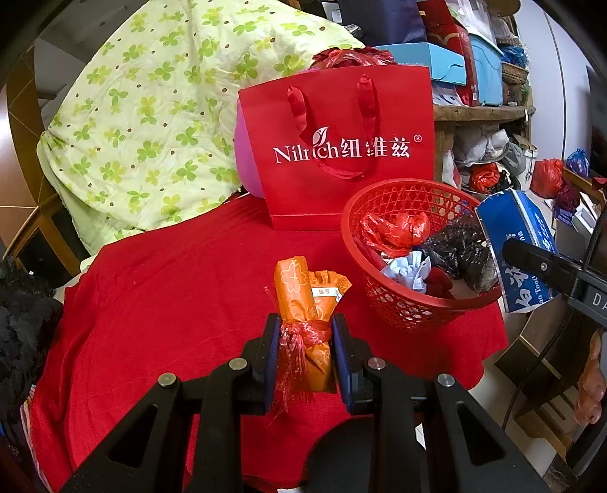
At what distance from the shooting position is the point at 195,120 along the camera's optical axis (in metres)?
0.831

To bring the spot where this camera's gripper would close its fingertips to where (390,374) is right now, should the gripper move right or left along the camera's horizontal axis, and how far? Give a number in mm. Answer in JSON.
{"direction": "right", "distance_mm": 31}

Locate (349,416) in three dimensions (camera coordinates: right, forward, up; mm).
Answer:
(61, 248, -202)

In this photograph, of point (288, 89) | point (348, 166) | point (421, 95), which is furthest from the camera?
point (348, 166)

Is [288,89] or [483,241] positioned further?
[288,89]

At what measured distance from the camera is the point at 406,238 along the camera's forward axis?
1.073ft

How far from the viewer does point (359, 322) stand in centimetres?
33.2

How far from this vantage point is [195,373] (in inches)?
12.47

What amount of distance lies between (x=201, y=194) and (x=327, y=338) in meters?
0.941

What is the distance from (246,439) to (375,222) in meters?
0.351

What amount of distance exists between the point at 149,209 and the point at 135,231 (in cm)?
12.1

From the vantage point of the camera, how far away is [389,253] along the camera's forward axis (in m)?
0.325

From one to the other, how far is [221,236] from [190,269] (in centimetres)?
12.9

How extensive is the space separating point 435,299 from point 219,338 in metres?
0.331

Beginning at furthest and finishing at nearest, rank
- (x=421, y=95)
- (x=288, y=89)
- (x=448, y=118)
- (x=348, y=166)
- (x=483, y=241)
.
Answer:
(x=448, y=118) → (x=348, y=166) → (x=288, y=89) → (x=421, y=95) → (x=483, y=241)

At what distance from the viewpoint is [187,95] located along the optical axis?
2.482 feet

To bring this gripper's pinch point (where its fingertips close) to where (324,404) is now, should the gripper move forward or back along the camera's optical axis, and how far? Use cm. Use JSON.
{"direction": "forward", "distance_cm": 12.8}

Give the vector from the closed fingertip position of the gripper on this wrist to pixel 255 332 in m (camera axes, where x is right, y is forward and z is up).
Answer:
(-0.076, 0.228, -0.083)

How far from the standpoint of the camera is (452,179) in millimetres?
715

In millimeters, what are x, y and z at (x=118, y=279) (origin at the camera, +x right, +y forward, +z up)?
(-593, 578, -63)

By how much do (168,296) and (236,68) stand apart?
29.84 inches

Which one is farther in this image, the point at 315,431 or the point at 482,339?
the point at 482,339

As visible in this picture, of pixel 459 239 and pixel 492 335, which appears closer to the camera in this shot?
pixel 459 239

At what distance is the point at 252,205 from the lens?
719mm

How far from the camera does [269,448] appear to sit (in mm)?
220

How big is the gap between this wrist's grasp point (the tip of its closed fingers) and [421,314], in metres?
0.178

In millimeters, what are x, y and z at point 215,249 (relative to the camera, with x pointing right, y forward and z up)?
(-226, 572, 27)
